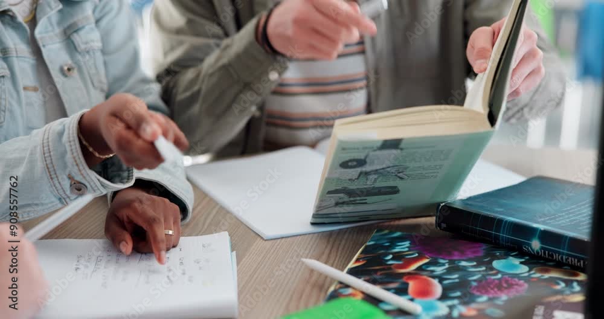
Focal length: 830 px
> how wide would u say the white pen at (365,287) is
0.009 metres
> What is the length of the white pen at (365,287) at its widest or tallest, whichever is longer?
(a) 0.121 metres (b) 0.235 metres (c) 0.881 metres (d) 0.455 metres
a
> Can you tell how far the closed hardcover book at (528,219) is from the camera?
(a) 0.870 metres (b) 1.663 metres
a
> In the actual world, the closed hardcover book at (528,219) is how far from the white pen at (365,287)?
(a) 0.205 metres (b) 0.775 metres (c) 0.399 metres
a
> Please tell me the depth of the notebook at (295,189) as seen from the camera.
(a) 0.570 metres (b) 1.993 metres (c) 3.729 metres (d) 1.066 metres
d
